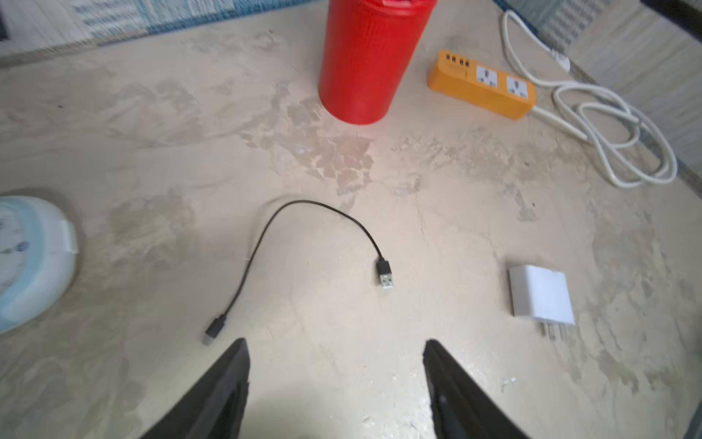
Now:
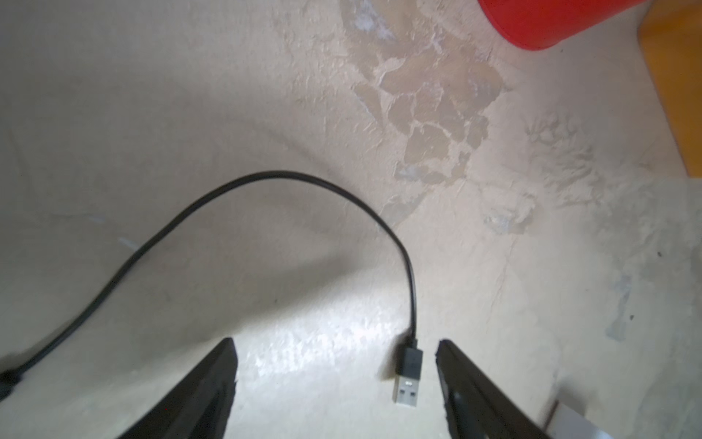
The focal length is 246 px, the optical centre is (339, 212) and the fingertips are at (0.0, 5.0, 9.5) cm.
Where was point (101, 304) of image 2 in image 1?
[244, 284]
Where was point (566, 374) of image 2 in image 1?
[504, 252]
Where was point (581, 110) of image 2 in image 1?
[417, 127]
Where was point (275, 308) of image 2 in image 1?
[309, 266]
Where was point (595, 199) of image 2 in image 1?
[455, 158]
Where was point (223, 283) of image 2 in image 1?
[284, 263]
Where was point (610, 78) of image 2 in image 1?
[425, 108]
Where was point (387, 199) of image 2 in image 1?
[338, 205]
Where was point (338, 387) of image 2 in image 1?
[354, 295]
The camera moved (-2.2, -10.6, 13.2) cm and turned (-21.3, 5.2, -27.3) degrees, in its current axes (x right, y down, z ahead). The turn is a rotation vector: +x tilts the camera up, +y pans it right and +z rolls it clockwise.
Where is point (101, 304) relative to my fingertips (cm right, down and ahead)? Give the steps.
Same point in image 1: (244, 284)
Lens distortion: small
Without the rotation = (244, 284) rotated by (21.3, -5.2, 27.3) degrees = (217, 136)
Shift in y = 136 - 304 = -168 px
Pixels from centre = 136 - 212 = -76 px
Depth = (focal length · move down - pixels from centre · move ahead) / shift = (246 · (-10.6) - (-76) · 13.2) / (-168) = (-2607.6 - (-1003.2)) / (-168) = -1604.4 / (-168) = 9.6 cm
Right of the camera ≈ -9.3 cm
Down from the camera ≈ 3.4 cm
From the fingertips = (right, down, depth) - fingertips = (-9.3, 3.4, 9.6) - (0.0, 5.0, 9.5) = (-9.3, -1.6, 0.1) cm
Would the fingertips close on that exact spot? no
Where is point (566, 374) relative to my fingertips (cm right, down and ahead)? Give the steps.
Same point in image 1: (504, 252)
Lens distortion: small
Without the rotation = (504, 252) rotated by (21.3, -5.2, 27.3) degrees = (455, 224)
Shift in y = 224 - 374 = -150 px
Pixels from centre = 224 - 212 = 12 px
Depth = (focal length · move down - pixels from centre · move ahead) / shift = (246 · (-10.6) - 12 · 13.2) / (-150) = (-2607.6 - 158.4) / (-150) = -2766 / (-150) = 18.4 cm
Right of the camera ≈ 17.0 cm
Down from the camera ≈ 11.3 cm
From the fingertips = (right, down, depth) - fingertips = (17.0, 11.3, 18.4) - (0.0, 5.0, 9.5) = (17.0, 6.3, 8.9) cm
Would the fingertips close on that exact spot? no
